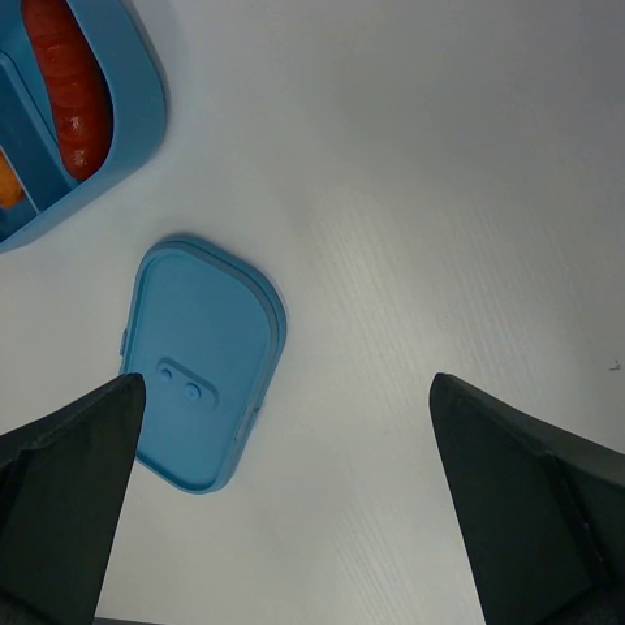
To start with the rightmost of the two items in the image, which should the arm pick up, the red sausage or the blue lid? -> the blue lid
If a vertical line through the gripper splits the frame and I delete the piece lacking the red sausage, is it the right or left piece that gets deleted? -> right
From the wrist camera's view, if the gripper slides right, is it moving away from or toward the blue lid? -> away from
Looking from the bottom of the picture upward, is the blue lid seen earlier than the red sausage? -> yes
